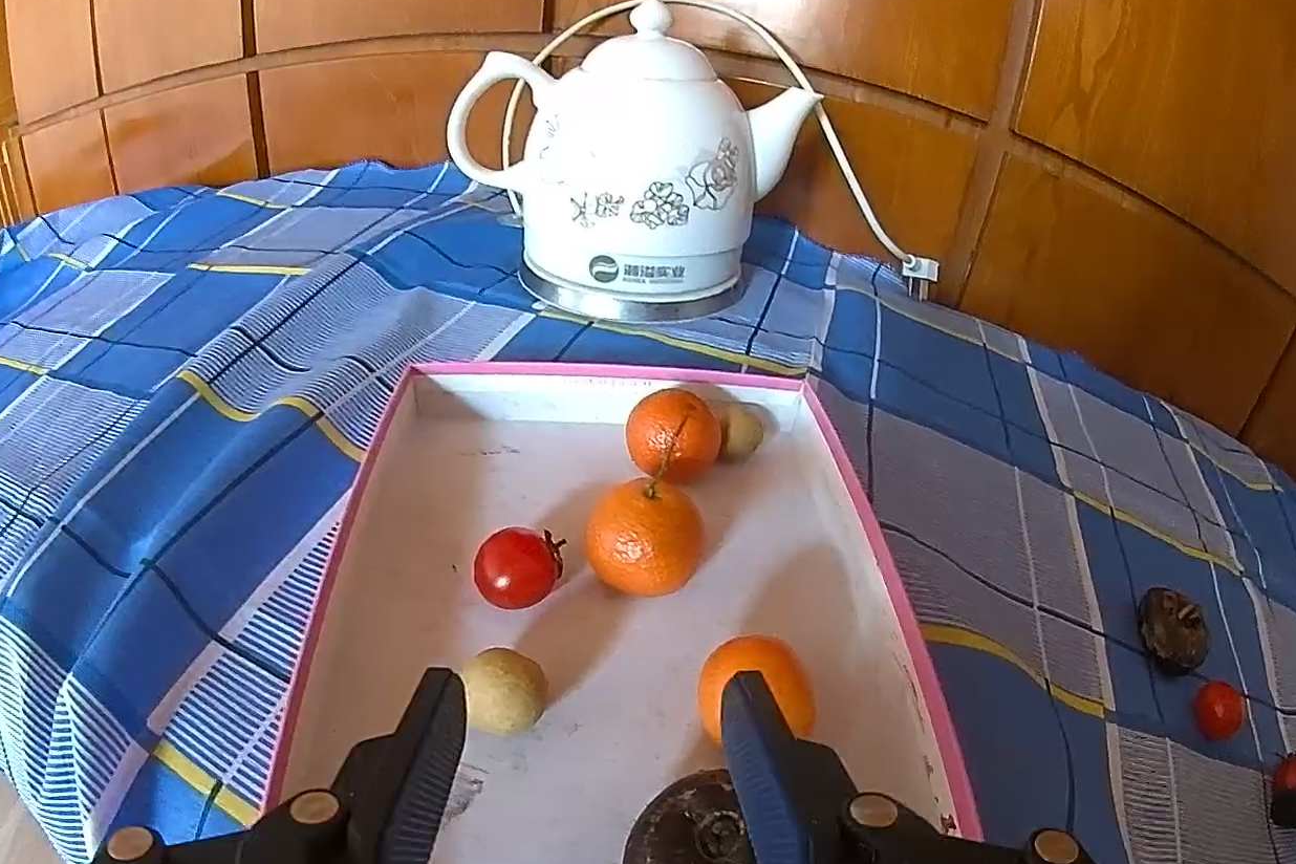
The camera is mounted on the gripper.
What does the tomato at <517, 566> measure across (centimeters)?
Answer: 3.0 centimeters
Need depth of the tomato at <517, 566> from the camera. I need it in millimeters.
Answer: 209 millimeters
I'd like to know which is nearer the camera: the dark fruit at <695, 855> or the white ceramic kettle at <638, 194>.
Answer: The dark fruit
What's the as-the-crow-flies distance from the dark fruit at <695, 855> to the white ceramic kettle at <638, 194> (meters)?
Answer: 0.319 meters
